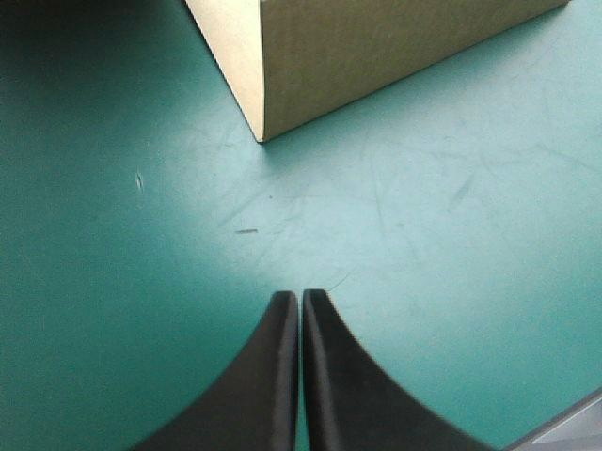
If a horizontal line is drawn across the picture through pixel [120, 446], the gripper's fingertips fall above it.
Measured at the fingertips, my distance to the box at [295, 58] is 85 mm.
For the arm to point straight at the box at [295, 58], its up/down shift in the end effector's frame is 62 mm up.
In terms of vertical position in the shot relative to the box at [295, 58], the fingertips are further down.
